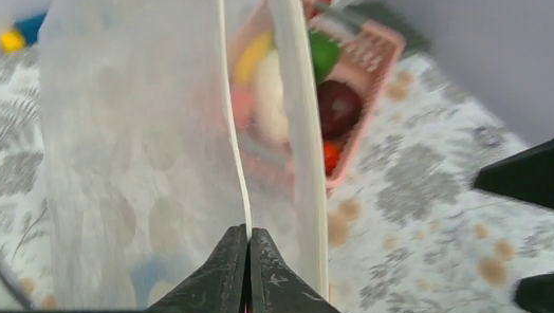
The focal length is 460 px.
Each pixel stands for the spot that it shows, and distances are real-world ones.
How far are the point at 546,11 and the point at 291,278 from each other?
0.730 m

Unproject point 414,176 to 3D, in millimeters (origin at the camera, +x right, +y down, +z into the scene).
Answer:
(196, 29, 658)

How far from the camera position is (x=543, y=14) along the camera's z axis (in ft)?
2.229

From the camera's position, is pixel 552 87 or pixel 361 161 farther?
pixel 552 87

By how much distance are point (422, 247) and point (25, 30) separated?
2.034 feet

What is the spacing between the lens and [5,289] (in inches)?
17.81

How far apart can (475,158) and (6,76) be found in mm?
682

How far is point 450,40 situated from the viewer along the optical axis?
0.801m

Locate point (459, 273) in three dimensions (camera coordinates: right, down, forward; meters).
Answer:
(0.234, 0.151, 0.587)

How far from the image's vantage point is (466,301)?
0.567 m

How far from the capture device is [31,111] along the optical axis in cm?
57.8

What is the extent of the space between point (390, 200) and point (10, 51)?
56.9 centimetres

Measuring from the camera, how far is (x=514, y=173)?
0.254 meters

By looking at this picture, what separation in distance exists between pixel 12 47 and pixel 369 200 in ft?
1.773

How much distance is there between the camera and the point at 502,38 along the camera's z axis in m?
0.736

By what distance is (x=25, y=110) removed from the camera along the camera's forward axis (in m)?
0.578

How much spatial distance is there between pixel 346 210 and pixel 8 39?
1.719ft

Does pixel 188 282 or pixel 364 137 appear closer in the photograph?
pixel 188 282

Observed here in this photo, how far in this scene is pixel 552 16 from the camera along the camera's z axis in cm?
67.1

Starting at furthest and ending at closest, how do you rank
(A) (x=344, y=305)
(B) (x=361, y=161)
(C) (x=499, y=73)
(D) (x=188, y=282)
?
(C) (x=499, y=73) > (B) (x=361, y=161) > (A) (x=344, y=305) > (D) (x=188, y=282)

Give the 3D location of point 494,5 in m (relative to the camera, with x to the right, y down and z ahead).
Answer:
(0.333, -0.231, 0.723)

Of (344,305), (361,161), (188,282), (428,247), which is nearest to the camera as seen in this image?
(188,282)

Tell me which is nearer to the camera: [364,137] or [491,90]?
[364,137]
